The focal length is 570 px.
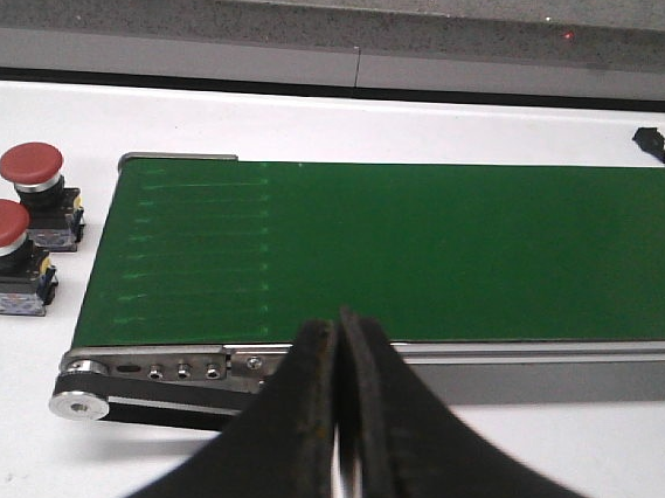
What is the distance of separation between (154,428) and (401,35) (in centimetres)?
39.3

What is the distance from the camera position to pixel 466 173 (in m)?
0.408

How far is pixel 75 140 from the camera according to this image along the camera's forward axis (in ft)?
1.641

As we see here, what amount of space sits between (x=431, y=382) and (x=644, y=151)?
35.5 cm

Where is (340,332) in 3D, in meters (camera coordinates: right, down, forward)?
(0.002, 0.017, 0.117)

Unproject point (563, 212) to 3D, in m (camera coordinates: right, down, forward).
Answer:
(0.157, -0.025, 0.390)

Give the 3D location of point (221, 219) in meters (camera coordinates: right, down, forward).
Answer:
(-0.070, -0.019, 0.361)

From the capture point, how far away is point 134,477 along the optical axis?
0.322m

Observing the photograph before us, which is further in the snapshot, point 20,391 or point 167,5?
point 167,5

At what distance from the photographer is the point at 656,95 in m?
0.607

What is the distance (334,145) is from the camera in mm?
529

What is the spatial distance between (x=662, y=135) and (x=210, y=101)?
1.496 ft

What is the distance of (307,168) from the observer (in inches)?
15.67

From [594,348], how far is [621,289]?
0.047 metres

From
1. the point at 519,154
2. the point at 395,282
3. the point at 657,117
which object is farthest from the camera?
the point at 657,117

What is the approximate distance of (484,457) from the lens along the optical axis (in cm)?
6.9

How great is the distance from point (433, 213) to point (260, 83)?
0.276 metres

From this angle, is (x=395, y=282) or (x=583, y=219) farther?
(x=583, y=219)

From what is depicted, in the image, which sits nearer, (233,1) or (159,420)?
(159,420)

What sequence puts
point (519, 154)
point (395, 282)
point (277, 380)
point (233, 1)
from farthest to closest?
point (519, 154), point (233, 1), point (395, 282), point (277, 380)

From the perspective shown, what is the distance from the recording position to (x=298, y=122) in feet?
1.794

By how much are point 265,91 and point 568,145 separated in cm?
30.4

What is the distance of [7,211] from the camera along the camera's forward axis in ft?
1.113
